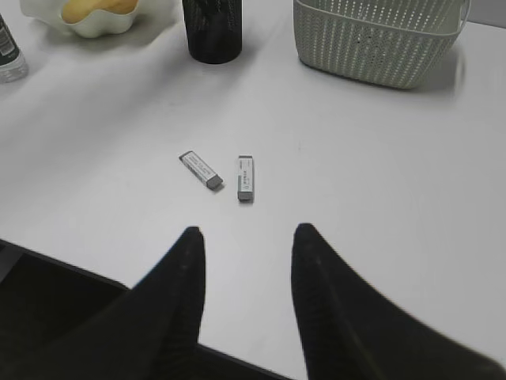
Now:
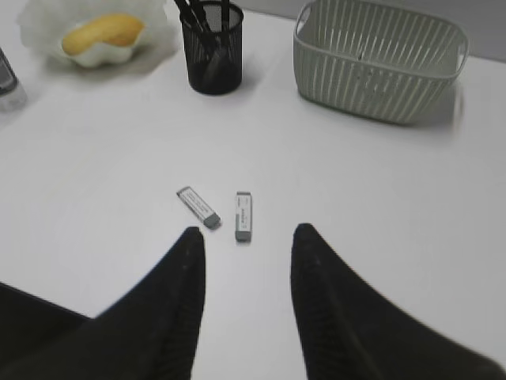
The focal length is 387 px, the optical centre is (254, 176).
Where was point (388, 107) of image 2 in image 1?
[389, 71]
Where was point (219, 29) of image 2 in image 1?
out of view
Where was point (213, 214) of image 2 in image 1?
[216, 176]
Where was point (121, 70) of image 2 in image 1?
[121, 40]
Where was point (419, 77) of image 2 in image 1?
[420, 37]
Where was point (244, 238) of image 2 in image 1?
[247, 198]
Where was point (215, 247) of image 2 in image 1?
[217, 209]
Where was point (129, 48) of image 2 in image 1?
[128, 16]
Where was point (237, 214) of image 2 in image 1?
[239, 175]
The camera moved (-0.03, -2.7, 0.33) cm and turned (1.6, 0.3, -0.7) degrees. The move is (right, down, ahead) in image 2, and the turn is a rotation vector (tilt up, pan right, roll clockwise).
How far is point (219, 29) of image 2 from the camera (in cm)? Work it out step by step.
Same point in image 1: out of view, so can't triangulate
Depth by eye ≈ 46.7 cm
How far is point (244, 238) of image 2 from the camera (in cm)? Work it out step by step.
Same point in image 1: (247, 198)
Lens distortion: small
Corrected for the turn = (247, 198) rotated by (-1.6, -0.3, 0.7) degrees = (245, 209)
Disparity in y = 209 - 238 = -29 px
Pixels from centre = 209 - 176 = 33 px
Depth = (focal length · move down - pixels from centre · move ahead) / disparity = (387 · (-2.7) - 33 · 0.33) / (-29) = (-1044.9 - 10.89) / (-29) = -1055.79 / (-29) = 36.4 cm
